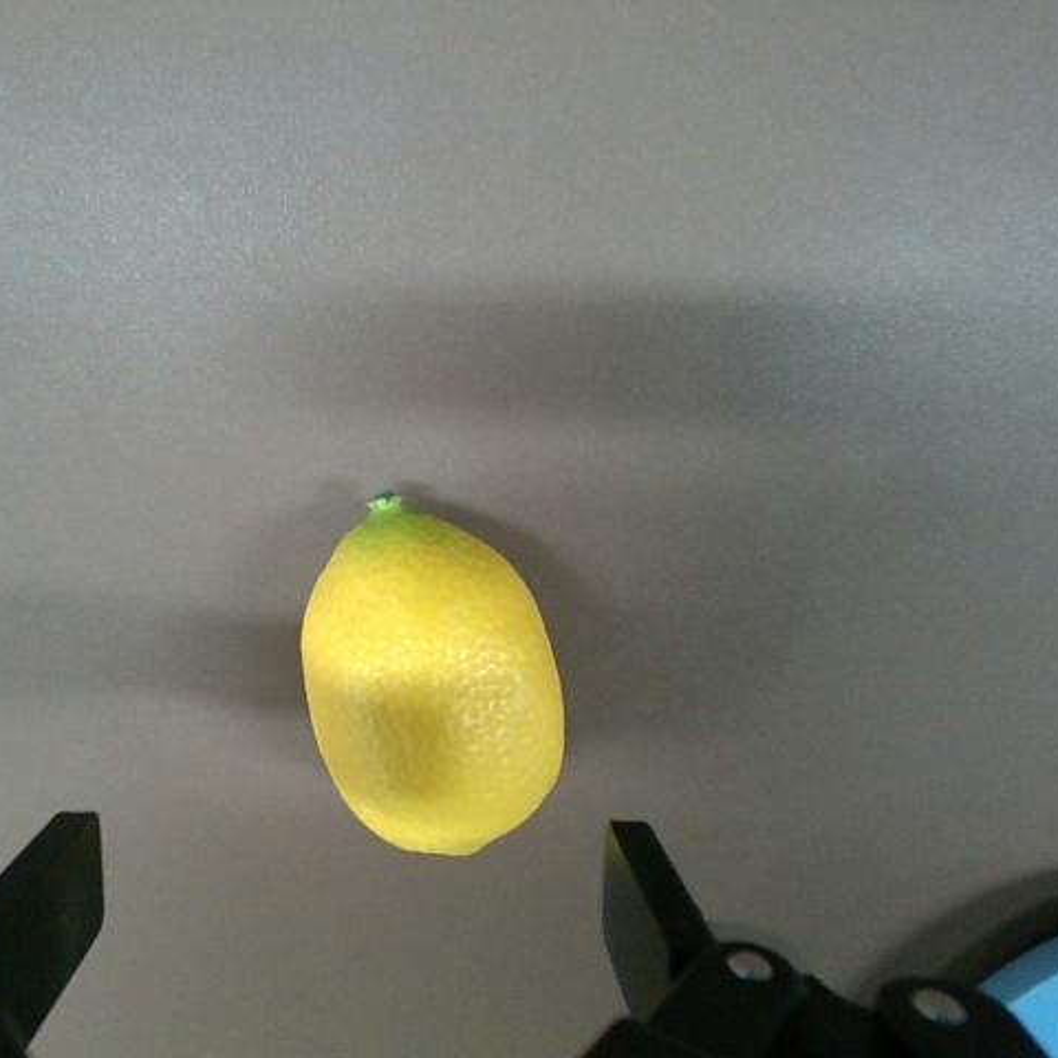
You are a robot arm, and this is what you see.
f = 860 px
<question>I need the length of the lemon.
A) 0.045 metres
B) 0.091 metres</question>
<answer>B)</answer>
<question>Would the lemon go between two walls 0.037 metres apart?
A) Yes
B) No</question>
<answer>B)</answer>
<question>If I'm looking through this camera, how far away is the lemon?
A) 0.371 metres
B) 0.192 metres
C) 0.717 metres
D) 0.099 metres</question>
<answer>B)</answer>
